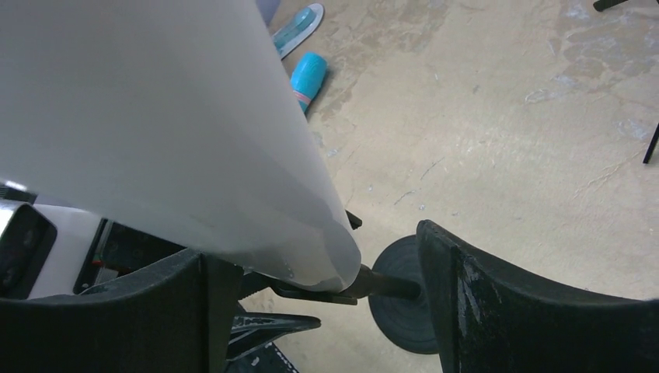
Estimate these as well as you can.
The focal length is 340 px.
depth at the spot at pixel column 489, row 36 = 36.4 cm
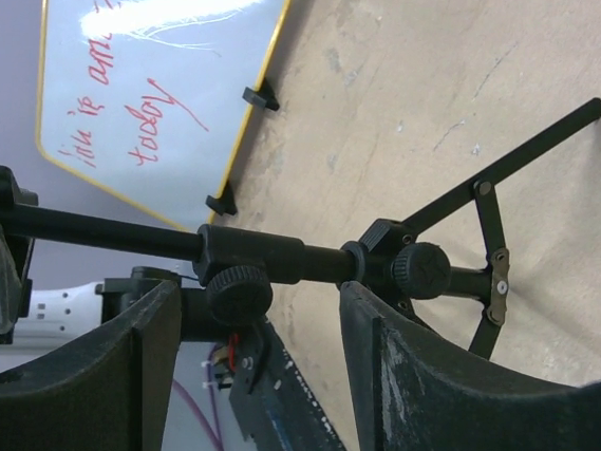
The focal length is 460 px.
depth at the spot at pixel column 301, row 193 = 44.3 cm
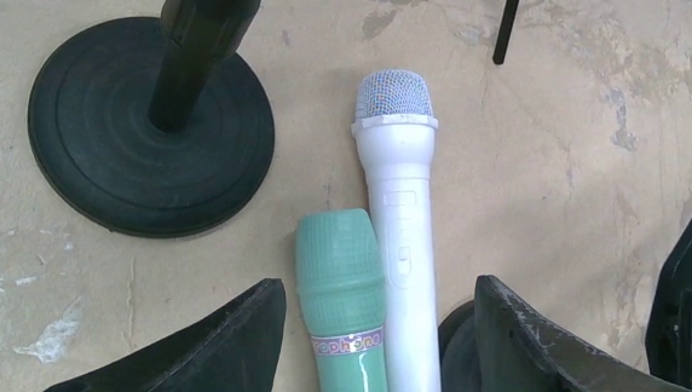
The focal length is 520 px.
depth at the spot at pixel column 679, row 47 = 48.6 cm
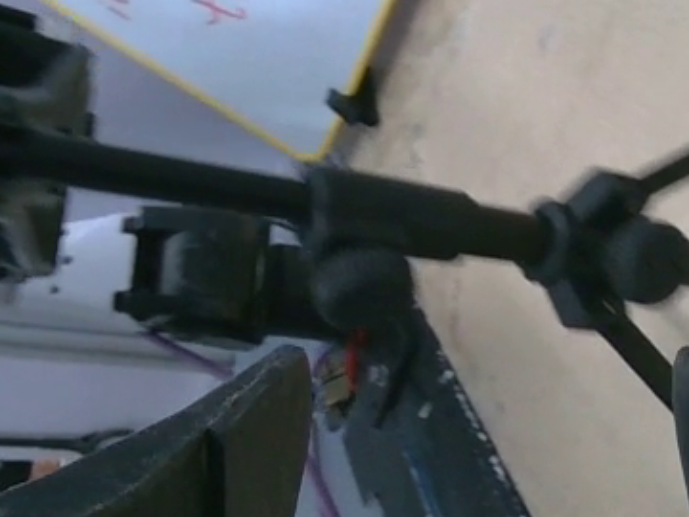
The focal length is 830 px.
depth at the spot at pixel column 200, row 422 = 10.8 cm
